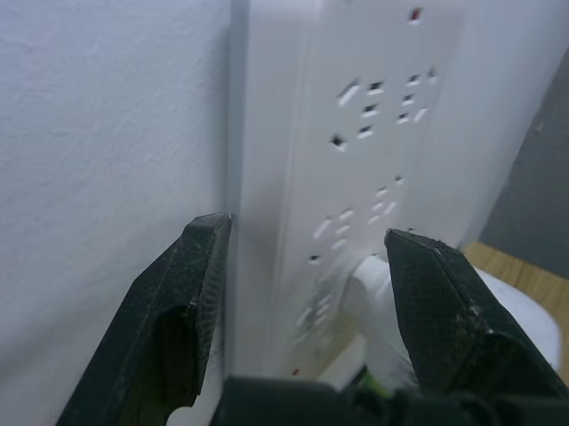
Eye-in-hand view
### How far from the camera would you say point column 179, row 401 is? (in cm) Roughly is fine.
7 centimetres.

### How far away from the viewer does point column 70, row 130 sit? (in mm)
72 millimetres.

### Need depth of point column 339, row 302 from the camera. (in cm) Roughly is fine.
16 centimetres.

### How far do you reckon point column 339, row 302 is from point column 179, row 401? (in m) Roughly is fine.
0.10 metres.

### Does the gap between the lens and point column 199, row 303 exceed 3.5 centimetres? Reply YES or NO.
YES.

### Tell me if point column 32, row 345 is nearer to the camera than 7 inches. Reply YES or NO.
YES.

